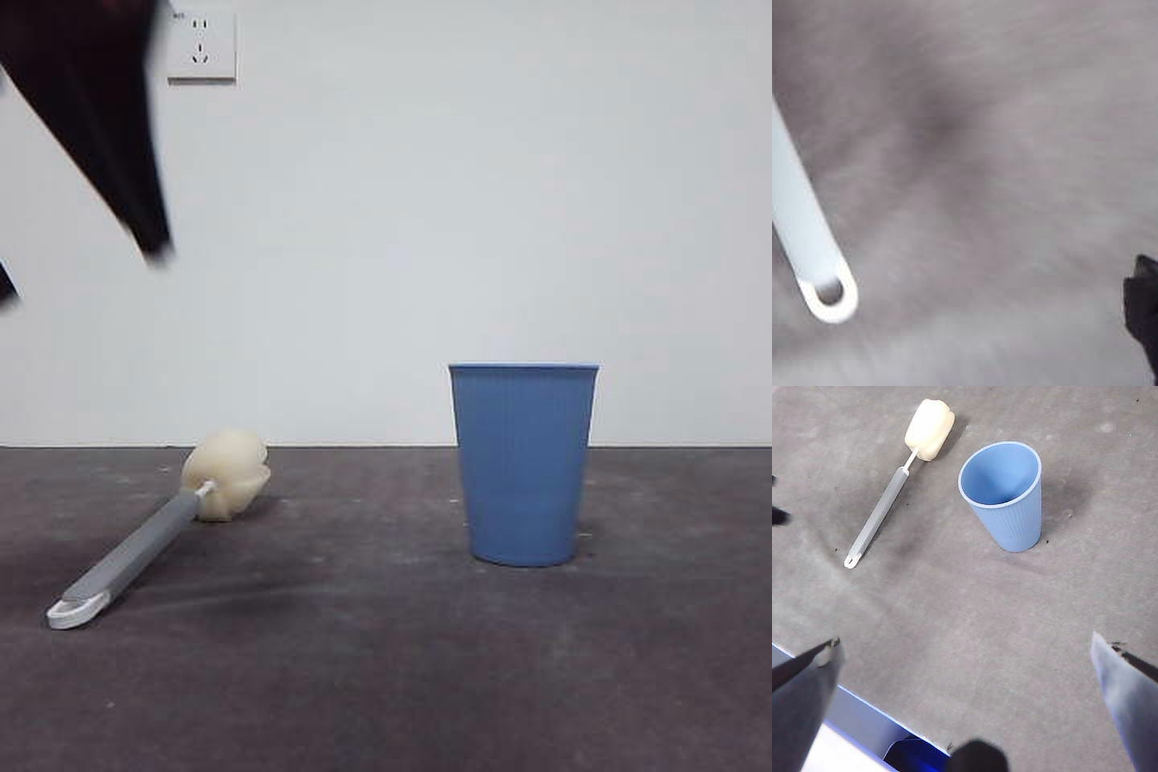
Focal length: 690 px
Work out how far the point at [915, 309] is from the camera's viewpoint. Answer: Around 271 millimetres.
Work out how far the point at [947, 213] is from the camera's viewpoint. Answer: Around 281 millimetres.
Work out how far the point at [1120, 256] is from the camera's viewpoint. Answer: Around 298 millimetres.
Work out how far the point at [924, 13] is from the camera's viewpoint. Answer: Around 294 millimetres.
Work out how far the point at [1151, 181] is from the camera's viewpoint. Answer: Around 308 millimetres.
